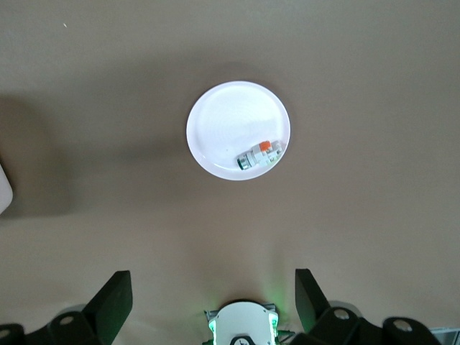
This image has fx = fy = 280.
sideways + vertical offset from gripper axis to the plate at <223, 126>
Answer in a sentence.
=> Go 1 mm left and 105 mm up.
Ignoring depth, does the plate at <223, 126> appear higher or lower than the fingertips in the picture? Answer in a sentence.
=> In the picture, the plate at <223, 126> appears higher than the fingertips.
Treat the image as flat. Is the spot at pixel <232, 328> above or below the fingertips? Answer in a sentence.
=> The spot at pixel <232, 328> appears below the fingertips in the image.
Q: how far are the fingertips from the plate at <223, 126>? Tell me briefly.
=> Looks like 366 mm.
